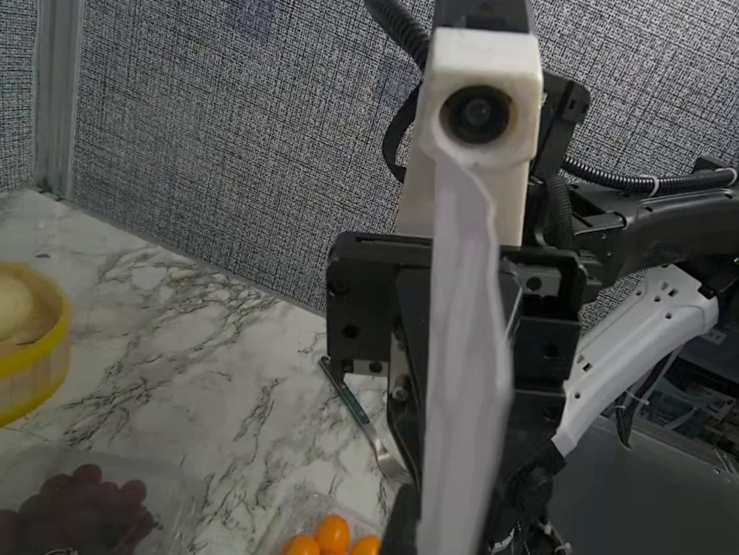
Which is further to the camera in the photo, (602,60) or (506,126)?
(602,60)

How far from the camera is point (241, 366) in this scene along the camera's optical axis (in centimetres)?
57.1

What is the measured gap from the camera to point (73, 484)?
33.9 centimetres

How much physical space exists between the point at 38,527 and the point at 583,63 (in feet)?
2.244

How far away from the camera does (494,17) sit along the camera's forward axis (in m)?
0.118

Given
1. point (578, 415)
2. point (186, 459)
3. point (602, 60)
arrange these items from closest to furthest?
point (578, 415) → point (186, 459) → point (602, 60)

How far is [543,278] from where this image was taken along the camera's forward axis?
167 mm

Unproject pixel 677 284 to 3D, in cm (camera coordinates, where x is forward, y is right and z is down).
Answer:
(39.6, 28.7, 0.6)

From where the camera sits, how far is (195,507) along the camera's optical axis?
418 mm

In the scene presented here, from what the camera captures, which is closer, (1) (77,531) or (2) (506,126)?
(2) (506,126)

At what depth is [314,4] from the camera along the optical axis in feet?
1.981

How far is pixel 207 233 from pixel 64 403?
365 mm

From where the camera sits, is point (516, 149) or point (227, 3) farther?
point (227, 3)

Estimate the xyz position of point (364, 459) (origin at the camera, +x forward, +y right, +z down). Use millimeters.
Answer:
(515, -1, 186)

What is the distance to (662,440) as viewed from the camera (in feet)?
2.430

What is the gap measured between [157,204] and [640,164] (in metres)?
0.748

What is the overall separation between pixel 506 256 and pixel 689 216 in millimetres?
269

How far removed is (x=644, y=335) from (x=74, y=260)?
674 millimetres

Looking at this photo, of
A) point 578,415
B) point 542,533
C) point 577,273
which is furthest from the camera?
point 542,533

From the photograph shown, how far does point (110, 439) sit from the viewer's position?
0.446m

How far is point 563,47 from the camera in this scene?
0.559 metres

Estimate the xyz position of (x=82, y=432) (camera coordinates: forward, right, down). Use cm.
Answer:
(44.3, -25.5, 12.8)

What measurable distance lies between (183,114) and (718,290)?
2.362ft
